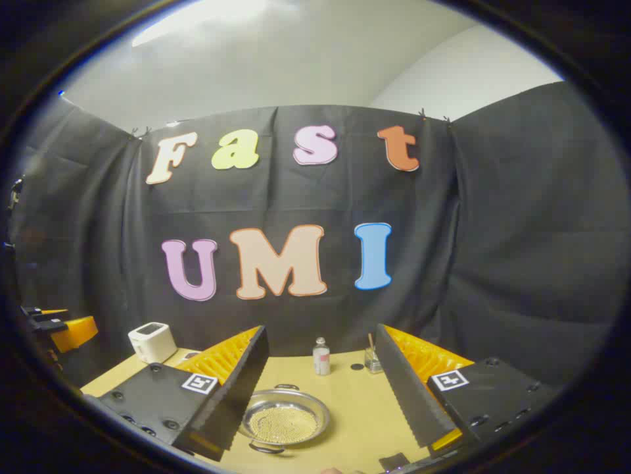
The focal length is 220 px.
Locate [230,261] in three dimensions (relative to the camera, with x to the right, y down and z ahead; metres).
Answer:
(-0.359, 0.116, 0.839)

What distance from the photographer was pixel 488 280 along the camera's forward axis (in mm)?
724

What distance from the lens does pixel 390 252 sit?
0.974 metres

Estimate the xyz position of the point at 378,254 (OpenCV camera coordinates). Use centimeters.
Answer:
(28.8, 9.0, 94.2)

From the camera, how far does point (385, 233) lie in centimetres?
96.2

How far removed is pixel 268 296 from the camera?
848 mm

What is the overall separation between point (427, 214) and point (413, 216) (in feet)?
0.279

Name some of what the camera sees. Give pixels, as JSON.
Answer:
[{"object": "table", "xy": [354, 402]}]

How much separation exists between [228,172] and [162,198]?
37.0 cm

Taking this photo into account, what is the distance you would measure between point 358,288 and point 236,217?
2.110 ft

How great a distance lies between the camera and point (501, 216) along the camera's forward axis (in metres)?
0.719

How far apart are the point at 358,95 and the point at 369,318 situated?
3.887 metres

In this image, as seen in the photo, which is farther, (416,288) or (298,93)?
(298,93)

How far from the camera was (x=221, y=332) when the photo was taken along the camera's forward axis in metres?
0.807

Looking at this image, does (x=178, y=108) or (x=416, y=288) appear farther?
(x=178, y=108)

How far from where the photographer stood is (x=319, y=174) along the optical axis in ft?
3.117

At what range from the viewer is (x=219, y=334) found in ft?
2.642

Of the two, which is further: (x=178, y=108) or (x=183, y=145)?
(x=178, y=108)
